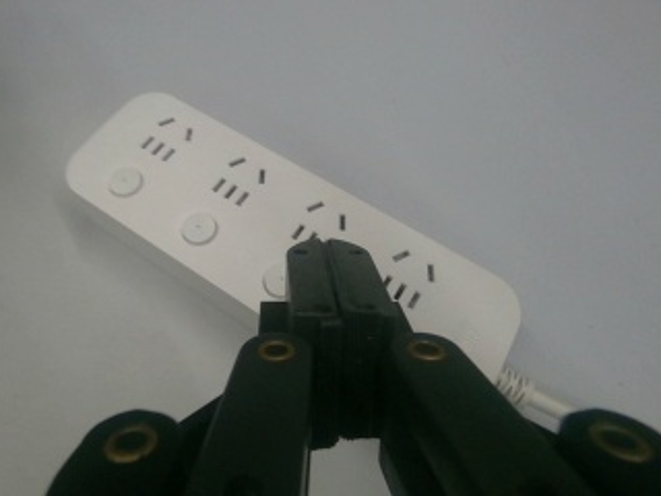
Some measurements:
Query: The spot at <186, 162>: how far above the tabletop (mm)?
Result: 31 millimeters
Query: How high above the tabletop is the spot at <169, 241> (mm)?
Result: 31 millimeters
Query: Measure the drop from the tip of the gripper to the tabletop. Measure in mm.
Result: 98 millimeters
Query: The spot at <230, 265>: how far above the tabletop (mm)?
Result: 31 millimeters
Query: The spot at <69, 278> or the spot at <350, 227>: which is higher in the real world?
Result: the spot at <350, 227>
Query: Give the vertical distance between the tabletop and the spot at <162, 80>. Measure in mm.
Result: 0 millimeters
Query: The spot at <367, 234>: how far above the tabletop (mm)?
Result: 32 millimeters
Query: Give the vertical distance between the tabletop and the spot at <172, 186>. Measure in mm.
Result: 31 millimeters
